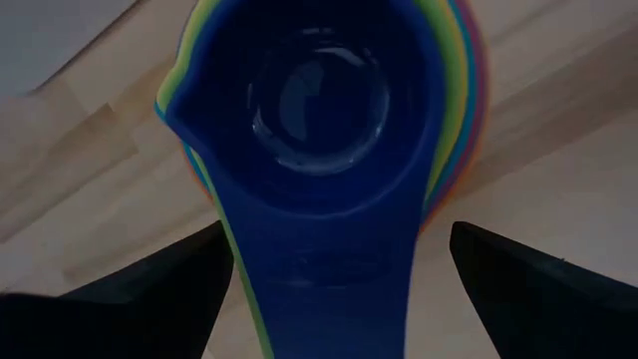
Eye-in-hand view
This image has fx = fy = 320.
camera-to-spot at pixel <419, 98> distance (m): 0.07
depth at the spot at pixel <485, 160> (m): 0.13
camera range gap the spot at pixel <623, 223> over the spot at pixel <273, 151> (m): 0.04
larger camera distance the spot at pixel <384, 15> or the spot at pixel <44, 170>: spot at pixel <44, 170>
